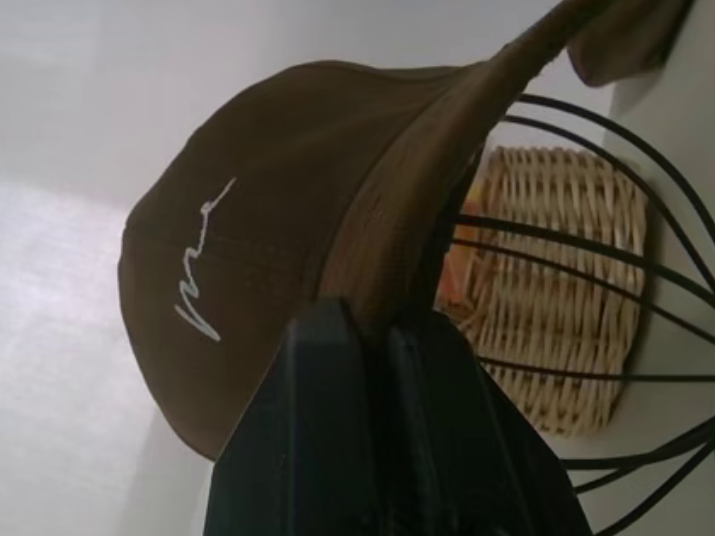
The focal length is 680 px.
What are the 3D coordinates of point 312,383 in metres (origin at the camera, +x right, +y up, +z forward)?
(-0.005, -0.013, 0.073)

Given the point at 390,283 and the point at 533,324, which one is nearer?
the point at 390,283

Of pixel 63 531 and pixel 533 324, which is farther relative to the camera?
pixel 63 531

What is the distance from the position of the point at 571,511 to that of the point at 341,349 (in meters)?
0.029

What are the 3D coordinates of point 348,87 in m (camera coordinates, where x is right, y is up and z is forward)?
(-0.003, 0.050, 0.187)

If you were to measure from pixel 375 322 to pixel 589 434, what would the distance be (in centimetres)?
42.9

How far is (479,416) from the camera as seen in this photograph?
7.2cm

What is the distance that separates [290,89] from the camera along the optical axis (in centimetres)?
19.9

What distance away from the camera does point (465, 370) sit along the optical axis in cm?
7.8

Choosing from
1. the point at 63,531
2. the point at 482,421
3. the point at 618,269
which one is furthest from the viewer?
the point at 63,531

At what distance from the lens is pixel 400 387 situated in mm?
75

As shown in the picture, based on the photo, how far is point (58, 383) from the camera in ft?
2.445

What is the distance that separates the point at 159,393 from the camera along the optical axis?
0.192 metres

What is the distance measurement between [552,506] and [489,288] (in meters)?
0.377

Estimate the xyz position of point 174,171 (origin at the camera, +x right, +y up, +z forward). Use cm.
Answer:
(-5.7, 3.0, 20.4)

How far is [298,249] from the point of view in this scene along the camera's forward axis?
0.487 ft

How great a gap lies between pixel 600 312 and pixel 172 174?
30.3 centimetres

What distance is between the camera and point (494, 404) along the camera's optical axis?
0.074m

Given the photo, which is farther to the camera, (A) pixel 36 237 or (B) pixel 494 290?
(A) pixel 36 237

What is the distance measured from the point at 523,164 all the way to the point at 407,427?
419 mm

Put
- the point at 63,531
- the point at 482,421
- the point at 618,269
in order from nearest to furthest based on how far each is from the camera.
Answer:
the point at 482,421 → the point at 618,269 → the point at 63,531

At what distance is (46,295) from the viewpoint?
2.517ft

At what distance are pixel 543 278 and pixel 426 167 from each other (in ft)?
1.157
